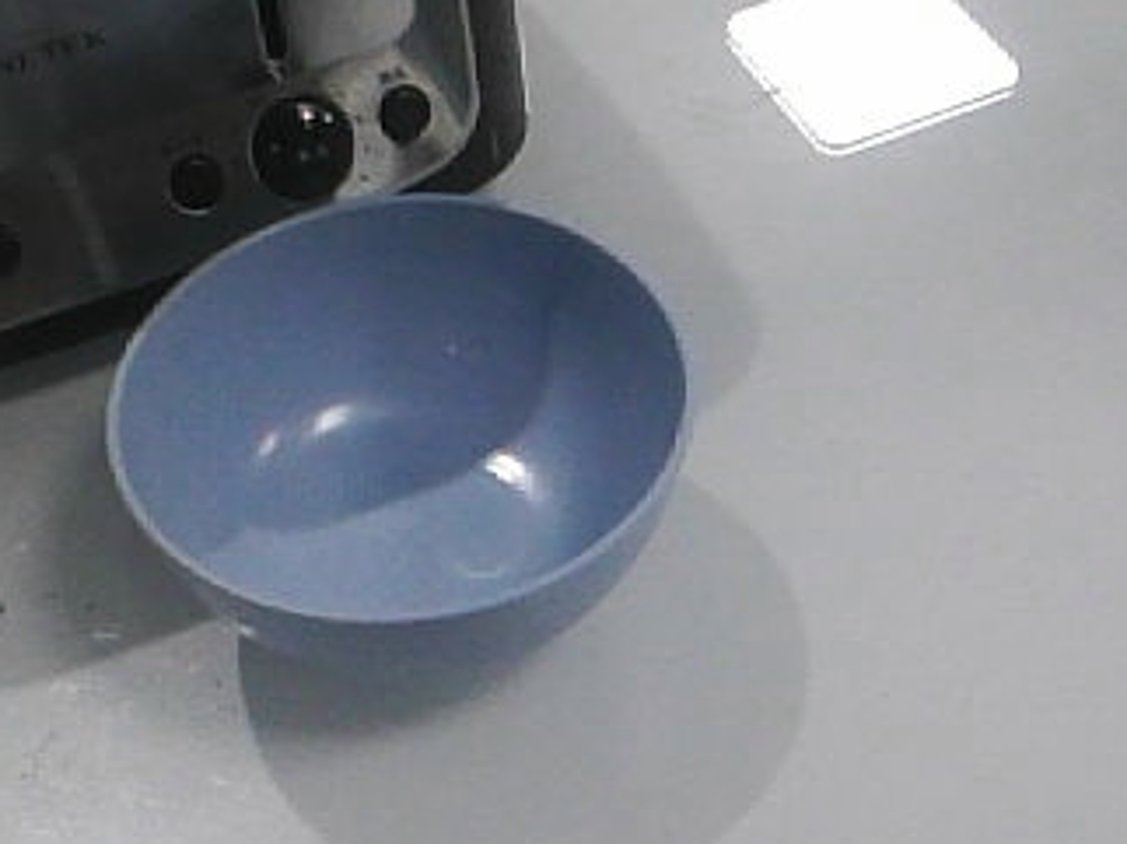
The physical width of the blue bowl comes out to 5.1 inches.
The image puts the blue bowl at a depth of 17.8 inches.
